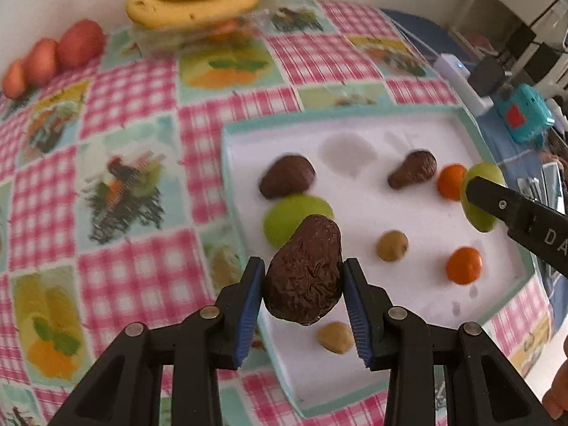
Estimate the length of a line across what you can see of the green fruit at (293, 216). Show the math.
Actual span ≈ 4.8 cm
Edges: (264, 232), (324, 200)
Span in pixels = √((324 − 264)² + (232 − 200)²) = 68 px
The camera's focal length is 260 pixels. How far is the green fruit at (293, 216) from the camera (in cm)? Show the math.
Depth = focal length × actual span ÷ span in pixels = 260 × 4.8 ÷ 68 = 18.4 cm
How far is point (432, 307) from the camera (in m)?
0.195
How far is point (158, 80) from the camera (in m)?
0.243
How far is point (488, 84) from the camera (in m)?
0.282
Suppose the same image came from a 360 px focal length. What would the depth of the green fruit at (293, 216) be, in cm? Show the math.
Depth = focal length × actual span ÷ span in pixels = 360 × 4.8 ÷ 68 = 25.4 cm
